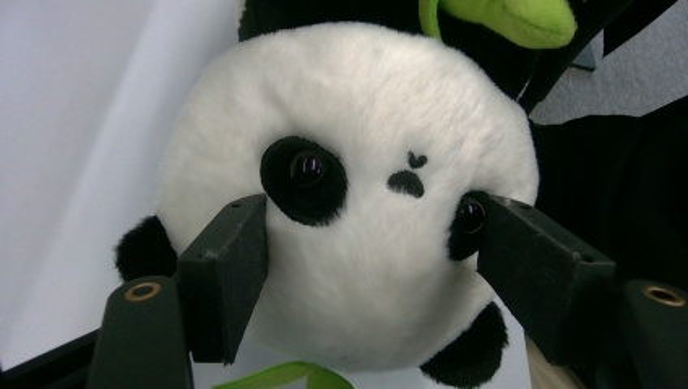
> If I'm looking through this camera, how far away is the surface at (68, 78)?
That's 198 mm.
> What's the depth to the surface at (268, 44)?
The camera is 105 mm from the surface at (268, 44).
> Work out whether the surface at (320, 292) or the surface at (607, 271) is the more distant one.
The surface at (320, 292) is further.
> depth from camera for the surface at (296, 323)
It's about 103 mm away.
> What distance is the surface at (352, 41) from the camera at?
Its depth is about 101 mm.
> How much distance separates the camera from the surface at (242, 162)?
The surface at (242, 162) sits about 99 mm away.
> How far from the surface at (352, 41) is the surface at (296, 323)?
It comes to 83 mm.
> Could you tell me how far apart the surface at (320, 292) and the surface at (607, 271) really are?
approx 74 mm
